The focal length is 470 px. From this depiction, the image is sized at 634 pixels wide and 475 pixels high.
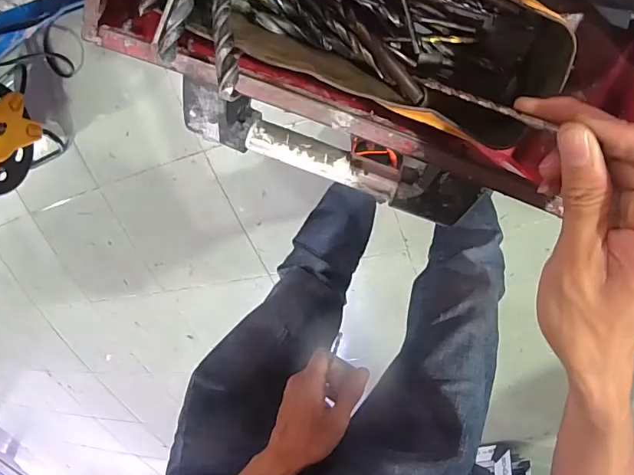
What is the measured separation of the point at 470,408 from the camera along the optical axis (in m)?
0.495

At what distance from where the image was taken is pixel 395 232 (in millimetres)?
1151

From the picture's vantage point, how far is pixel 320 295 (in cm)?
69.8

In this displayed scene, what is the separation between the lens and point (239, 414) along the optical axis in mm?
499

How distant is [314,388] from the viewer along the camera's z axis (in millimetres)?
447

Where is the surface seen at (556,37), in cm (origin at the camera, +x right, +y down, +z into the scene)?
(14.3, -12.1, 24.1)

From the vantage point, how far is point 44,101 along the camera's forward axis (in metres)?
1.111

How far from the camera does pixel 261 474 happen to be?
15.99 inches

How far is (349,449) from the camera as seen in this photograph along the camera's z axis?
47.5 centimetres

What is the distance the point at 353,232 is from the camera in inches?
32.61

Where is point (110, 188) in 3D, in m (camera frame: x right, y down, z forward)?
(-0.587, -0.126, 1.238)

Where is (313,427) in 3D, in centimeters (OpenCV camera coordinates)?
(-0.8, 18.1, 42.5)
